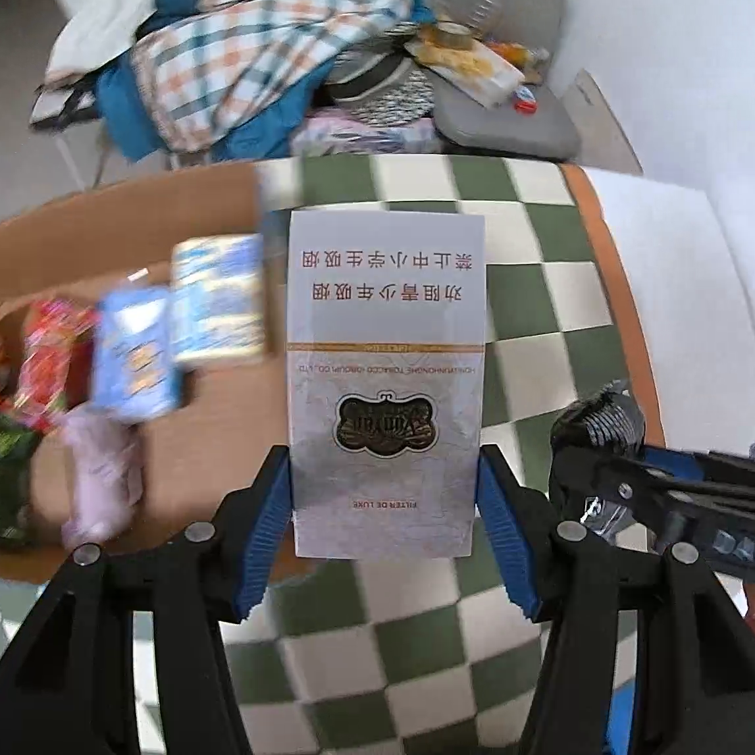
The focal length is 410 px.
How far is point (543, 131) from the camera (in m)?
0.877
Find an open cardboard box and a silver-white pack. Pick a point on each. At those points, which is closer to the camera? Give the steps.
Open cardboard box: at (222, 426), depth ~ 29.9 cm
Silver-white pack: at (384, 361), depth ~ 12.2 cm
Comparison: 12.2 < 29.9
Answer: silver-white pack
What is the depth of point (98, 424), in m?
0.241
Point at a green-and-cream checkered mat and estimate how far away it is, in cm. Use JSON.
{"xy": [538, 308], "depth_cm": 39.2}
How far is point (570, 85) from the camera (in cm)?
88.5
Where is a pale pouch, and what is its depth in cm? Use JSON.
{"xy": [100, 472], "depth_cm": 23.5}
